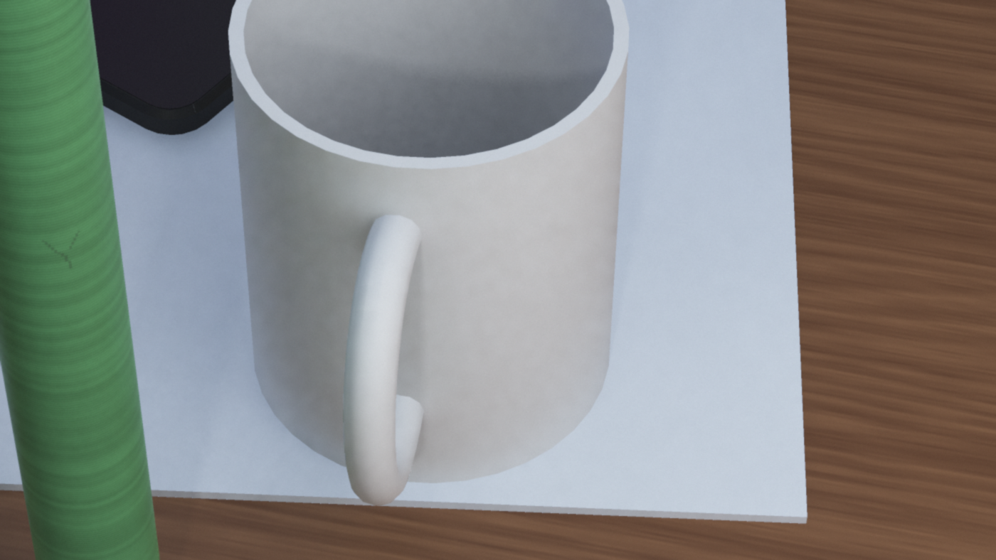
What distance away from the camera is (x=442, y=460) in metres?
0.58

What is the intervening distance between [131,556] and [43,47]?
5.25 inches

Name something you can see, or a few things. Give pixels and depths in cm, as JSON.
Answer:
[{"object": "mug", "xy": [430, 225], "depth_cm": 53.2}]

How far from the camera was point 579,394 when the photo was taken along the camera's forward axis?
1.944 ft

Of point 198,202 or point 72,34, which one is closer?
point 72,34

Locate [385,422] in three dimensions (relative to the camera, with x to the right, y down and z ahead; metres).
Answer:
(-0.021, 0.027, 0.522)

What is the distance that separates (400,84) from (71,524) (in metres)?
0.14

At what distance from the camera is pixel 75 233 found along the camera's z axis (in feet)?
1.54

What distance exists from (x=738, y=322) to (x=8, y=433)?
16.3 cm

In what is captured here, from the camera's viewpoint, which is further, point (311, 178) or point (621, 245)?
point (621, 245)

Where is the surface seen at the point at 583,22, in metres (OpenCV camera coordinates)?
(0.018, -0.053, 0.572)

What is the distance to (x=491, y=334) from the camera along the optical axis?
55.8 centimetres

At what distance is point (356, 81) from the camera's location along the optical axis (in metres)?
0.60

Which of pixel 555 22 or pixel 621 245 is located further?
pixel 621 245

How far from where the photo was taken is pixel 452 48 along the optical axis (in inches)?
23.64

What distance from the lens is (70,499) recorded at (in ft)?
1.70

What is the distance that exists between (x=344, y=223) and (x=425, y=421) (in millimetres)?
57

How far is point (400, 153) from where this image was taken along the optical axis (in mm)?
623
